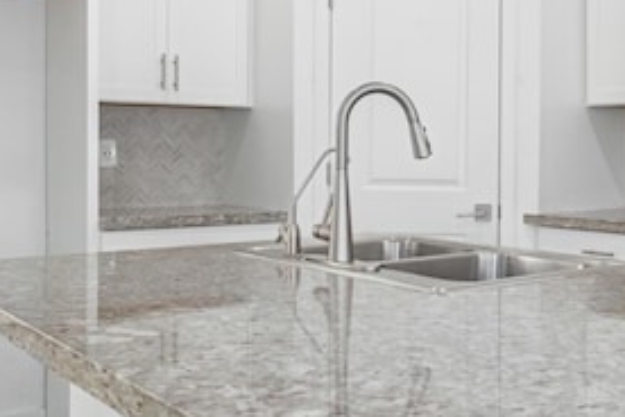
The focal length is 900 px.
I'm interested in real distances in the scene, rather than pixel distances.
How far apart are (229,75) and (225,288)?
2.54 meters

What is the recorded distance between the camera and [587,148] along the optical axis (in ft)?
12.1

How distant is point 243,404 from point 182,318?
45 cm

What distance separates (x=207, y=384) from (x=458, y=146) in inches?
111

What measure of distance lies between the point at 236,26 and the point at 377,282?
8.58ft

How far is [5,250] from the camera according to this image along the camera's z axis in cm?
386

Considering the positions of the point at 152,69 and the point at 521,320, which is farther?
the point at 152,69

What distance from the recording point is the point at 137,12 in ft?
12.1

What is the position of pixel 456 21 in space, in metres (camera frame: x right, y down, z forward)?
(0.58, -0.75, 3.57)

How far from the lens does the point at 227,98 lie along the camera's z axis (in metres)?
3.94

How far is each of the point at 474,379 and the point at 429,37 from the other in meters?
2.86

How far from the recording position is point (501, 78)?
11.6 feet

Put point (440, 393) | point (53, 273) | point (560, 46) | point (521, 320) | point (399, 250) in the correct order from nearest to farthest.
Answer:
point (440, 393) < point (521, 320) < point (53, 273) < point (399, 250) < point (560, 46)

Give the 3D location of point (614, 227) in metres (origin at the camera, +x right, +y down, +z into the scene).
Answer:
(1.10, 0.07, 3.19)

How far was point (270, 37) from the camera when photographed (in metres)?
3.86

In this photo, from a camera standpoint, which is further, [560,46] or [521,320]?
[560,46]

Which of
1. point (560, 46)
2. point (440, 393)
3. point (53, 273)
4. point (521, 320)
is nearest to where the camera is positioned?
point (440, 393)

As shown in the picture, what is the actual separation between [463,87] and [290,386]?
285 cm

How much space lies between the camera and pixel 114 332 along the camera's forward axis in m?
1.18

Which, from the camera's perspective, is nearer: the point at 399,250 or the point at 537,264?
the point at 537,264

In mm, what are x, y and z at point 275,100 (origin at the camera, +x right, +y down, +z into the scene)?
(-150, -455, 3845)

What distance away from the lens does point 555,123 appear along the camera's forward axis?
3567 mm

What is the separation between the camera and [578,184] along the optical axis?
3.66 meters
